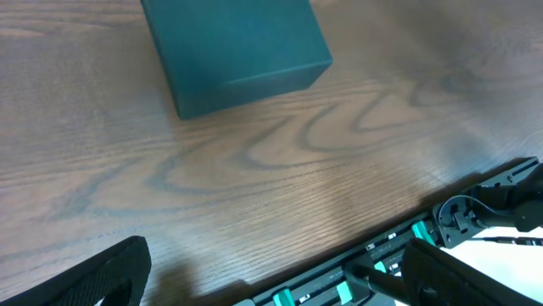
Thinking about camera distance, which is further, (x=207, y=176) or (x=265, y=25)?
(x=207, y=176)

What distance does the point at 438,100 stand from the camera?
51.1cm

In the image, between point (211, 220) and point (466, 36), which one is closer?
point (211, 220)

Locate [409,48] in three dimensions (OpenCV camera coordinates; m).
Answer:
(0.255, -0.199, 0.516)

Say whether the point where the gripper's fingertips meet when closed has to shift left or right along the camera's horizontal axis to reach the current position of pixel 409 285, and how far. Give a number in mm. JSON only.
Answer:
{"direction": "right", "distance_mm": 46}

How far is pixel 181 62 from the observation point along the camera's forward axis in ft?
0.978

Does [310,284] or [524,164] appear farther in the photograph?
[524,164]

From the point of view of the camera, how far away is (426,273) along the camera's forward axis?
81 mm

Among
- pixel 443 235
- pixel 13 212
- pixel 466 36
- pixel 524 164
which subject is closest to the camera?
pixel 13 212

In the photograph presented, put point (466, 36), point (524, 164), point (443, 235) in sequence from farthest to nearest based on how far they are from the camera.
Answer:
point (466, 36) > point (524, 164) > point (443, 235)

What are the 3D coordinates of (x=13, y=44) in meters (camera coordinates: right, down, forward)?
(-0.311, -0.130, 0.327)

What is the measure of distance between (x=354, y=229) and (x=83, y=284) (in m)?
0.391

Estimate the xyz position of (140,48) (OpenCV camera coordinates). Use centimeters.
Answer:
(-18.1, -14.1, 37.0)

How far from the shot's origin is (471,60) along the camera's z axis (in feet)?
1.836

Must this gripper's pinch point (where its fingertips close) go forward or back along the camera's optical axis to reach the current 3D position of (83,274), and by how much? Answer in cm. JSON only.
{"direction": "back", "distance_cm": 3.0}

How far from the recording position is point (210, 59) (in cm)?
30.8

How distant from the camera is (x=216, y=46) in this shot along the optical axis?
1.026 feet

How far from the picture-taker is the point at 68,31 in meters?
0.347

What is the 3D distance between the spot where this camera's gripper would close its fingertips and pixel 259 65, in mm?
267

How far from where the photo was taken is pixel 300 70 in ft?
1.148

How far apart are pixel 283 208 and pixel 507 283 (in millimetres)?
424

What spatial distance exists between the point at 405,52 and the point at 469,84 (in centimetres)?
15.6

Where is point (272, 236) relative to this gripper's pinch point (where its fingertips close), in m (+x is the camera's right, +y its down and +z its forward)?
(-0.001, 0.078, 0.278)

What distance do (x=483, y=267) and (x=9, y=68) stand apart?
740mm

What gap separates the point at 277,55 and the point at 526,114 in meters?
0.584

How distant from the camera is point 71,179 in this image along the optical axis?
318mm

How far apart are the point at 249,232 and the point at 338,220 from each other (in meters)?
0.134
